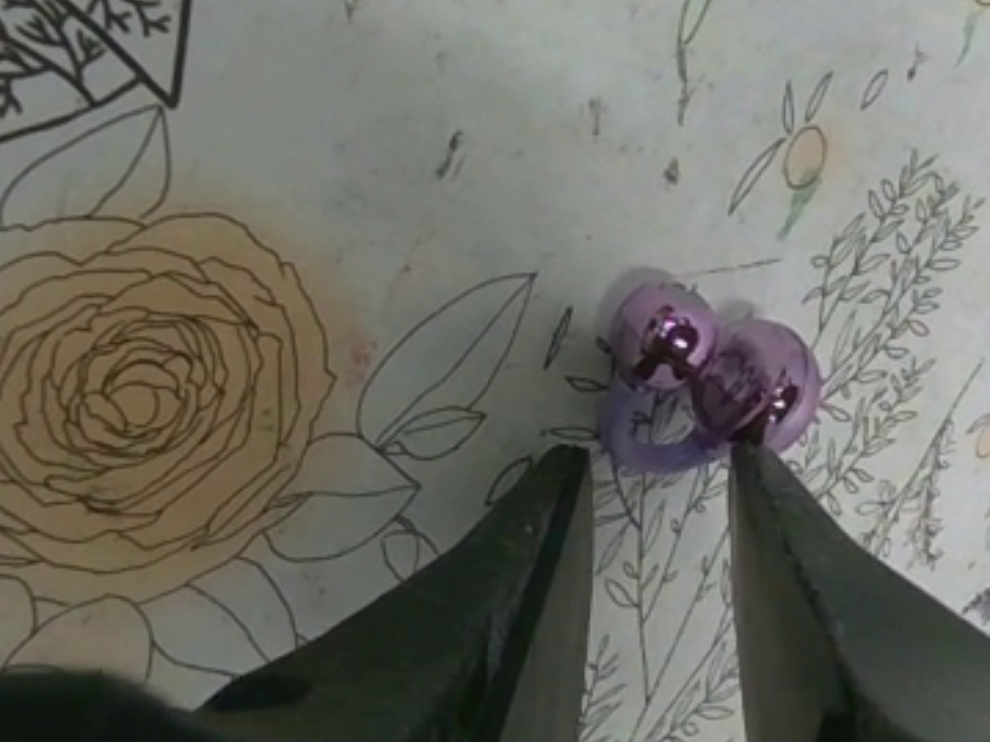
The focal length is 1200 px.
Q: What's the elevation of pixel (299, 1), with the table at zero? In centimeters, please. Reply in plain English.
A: Relative to the table, the height of pixel (299, 1) is 0.0 centimetres.
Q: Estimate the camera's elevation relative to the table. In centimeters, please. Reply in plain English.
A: The camera is 10.3 centimetres above the table.
